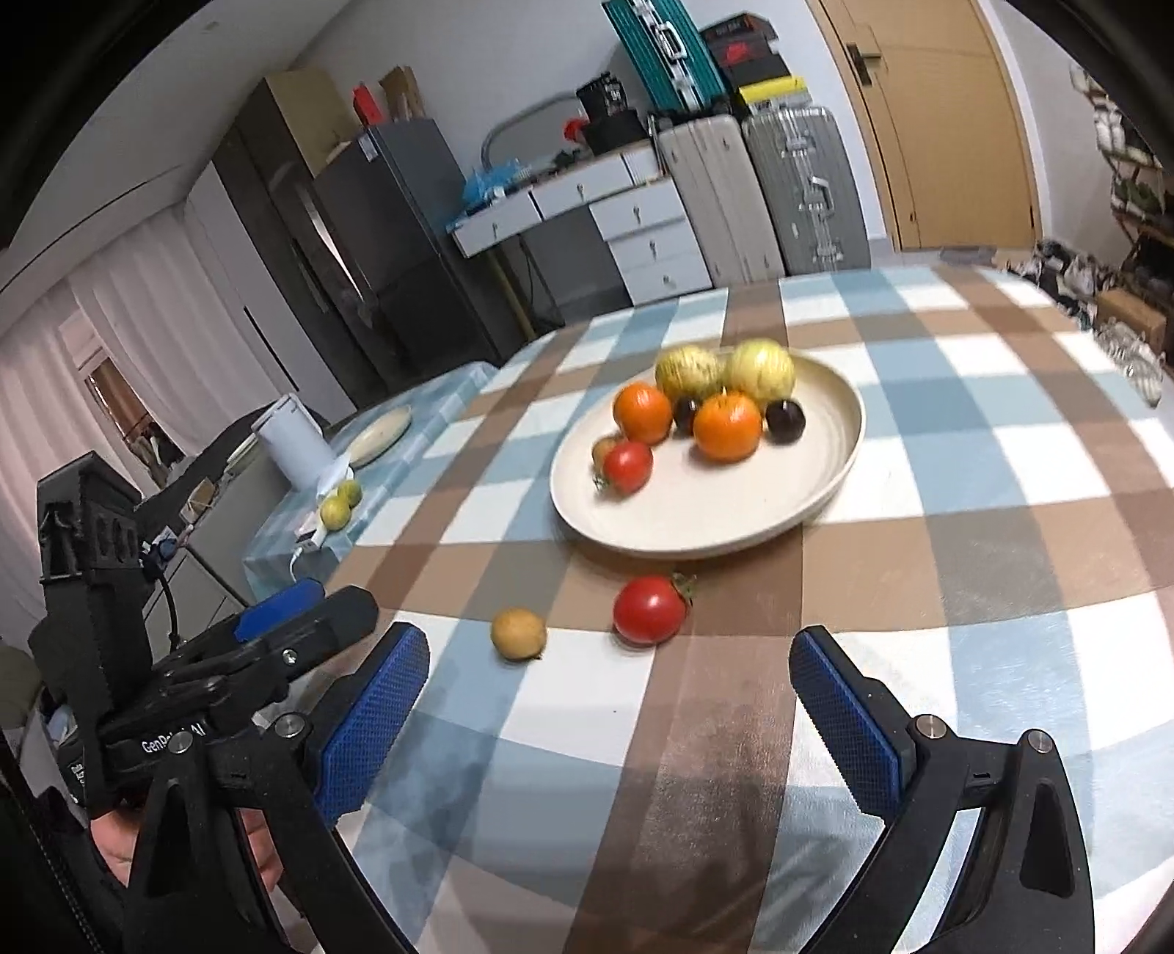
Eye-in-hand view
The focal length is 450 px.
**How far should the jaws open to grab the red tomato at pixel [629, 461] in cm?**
3.4 cm

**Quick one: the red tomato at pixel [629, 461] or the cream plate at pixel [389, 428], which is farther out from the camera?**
the cream plate

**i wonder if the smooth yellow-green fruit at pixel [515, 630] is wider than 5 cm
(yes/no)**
no

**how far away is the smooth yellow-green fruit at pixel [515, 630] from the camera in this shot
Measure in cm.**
21.0 cm

